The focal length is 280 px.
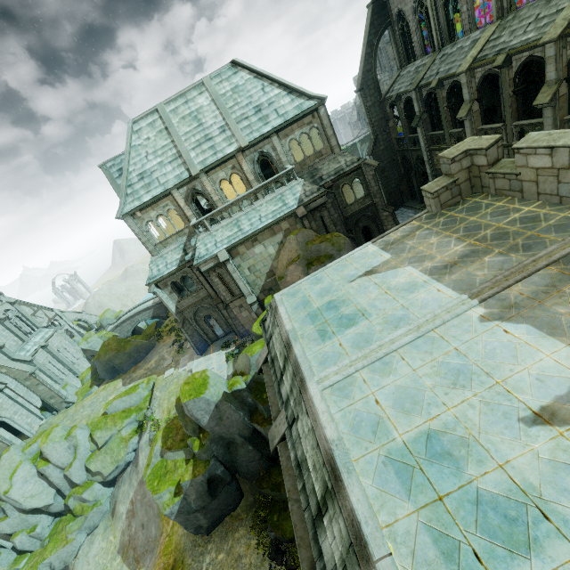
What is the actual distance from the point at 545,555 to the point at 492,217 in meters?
8.49

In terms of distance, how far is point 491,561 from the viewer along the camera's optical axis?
11.4 ft

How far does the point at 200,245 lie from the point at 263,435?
14.3 metres

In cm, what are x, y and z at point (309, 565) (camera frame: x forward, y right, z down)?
(569, 49, 561)

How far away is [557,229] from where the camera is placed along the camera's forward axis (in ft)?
24.0

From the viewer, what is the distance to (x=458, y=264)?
26.3ft

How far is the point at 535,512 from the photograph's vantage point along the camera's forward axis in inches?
143

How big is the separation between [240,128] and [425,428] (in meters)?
24.2

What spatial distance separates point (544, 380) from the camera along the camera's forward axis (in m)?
4.76

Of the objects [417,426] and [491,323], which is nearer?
[417,426]

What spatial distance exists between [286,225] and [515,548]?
69.0 ft

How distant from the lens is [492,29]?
19.2m

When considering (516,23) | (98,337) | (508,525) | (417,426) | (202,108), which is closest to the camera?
(508,525)

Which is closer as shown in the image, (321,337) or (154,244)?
(321,337)

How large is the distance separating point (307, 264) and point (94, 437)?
23958 mm

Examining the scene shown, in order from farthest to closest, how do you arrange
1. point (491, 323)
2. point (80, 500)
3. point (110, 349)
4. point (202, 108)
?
point (110, 349) > point (80, 500) > point (202, 108) > point (491, 323)

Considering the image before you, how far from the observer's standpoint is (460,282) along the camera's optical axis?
739cm

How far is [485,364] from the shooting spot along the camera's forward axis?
5418 mm

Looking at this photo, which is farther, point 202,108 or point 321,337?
point 202,108

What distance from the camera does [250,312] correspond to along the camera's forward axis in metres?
25.2

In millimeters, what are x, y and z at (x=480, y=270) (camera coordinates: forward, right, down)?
(7430, 5096, -383)

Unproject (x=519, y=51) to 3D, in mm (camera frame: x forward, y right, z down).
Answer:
(16656, 13715, -13663)

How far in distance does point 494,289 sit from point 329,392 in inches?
179
